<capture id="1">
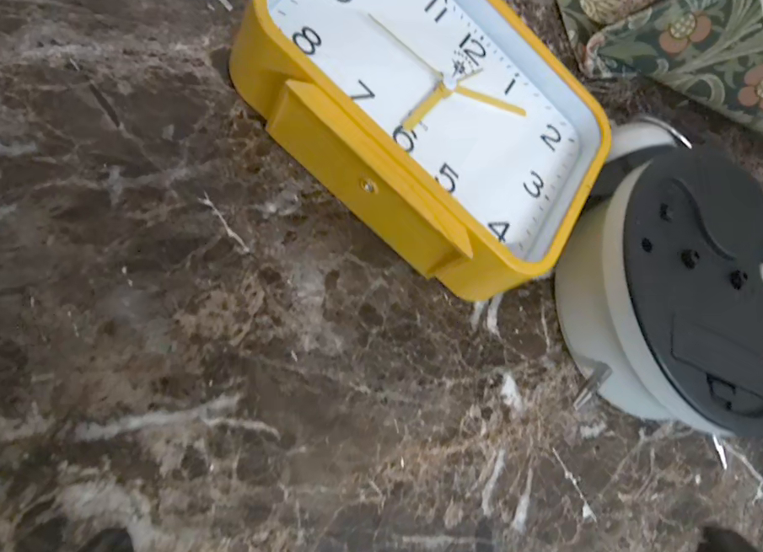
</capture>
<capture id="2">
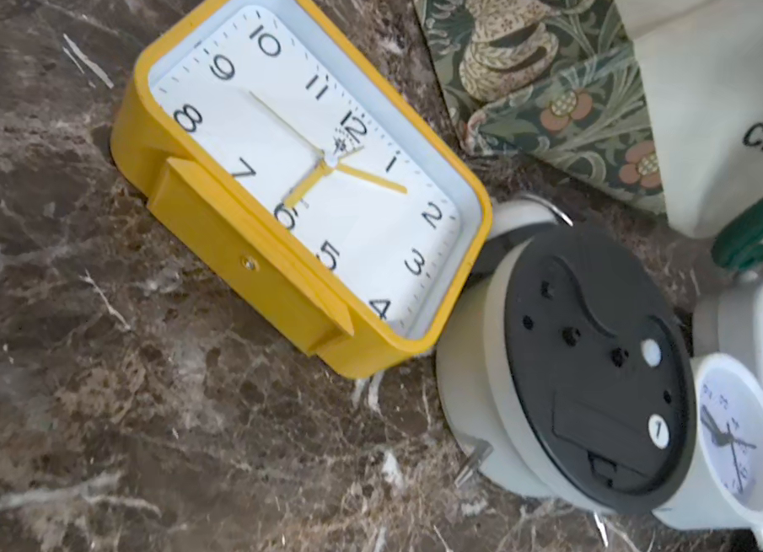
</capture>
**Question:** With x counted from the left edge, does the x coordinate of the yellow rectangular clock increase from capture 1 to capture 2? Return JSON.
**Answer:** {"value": "no"}

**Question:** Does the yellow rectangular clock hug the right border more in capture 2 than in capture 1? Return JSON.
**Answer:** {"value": "no"}

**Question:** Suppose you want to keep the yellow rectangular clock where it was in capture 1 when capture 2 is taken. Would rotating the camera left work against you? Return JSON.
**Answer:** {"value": "no"}

